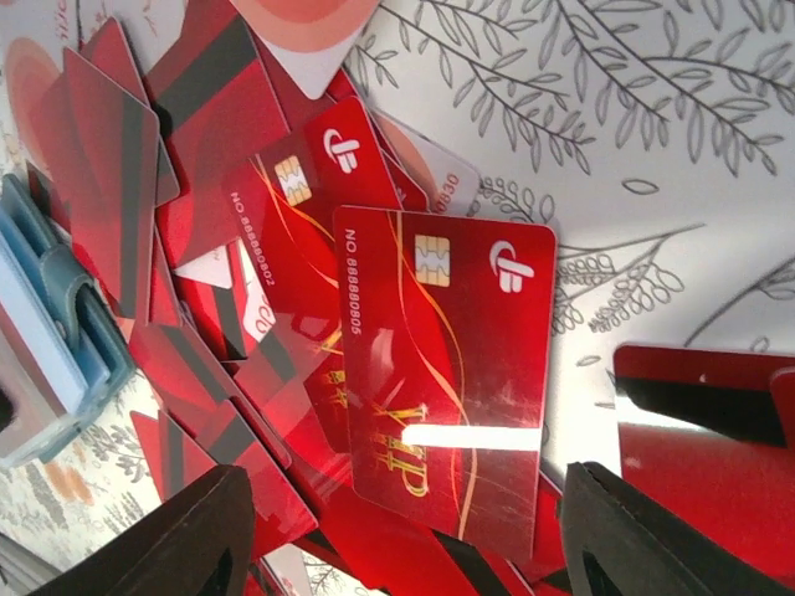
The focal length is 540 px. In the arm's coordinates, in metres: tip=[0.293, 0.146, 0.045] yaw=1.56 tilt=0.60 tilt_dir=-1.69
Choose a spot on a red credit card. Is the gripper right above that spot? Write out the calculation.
Red credit card: at (449, 276)
Spot straight below the gripper: (500, 405)
Offset right in the image ≈ -0.013 m
Offset up in the image ≈ 0.029 m
Image right, in the arm's axes = (cos(yaw), sin(yaw)) = (cos(1.56), sin(1.56)) = (0.011, 1.000)
Image up, in the arm's axes = (-sin(yaw), cos(yaw)) = (-1.000, 0.011)
Move = offset right × image right + offset up × image up = -0.013 × (0.011, 1.000) + 0.029 × (-1.000, 0.011) = (-0.029, -0.013) m
New position = tip + move = (0.293, 0.146) + (-0.029, -0.013) = (0.264, 0.133) m
Distance to move = √((-0.029)² + (-0.013)²) = 0.032 m
Lined up (within 0.02 m)? 0.032 ≥ 0.02, so no
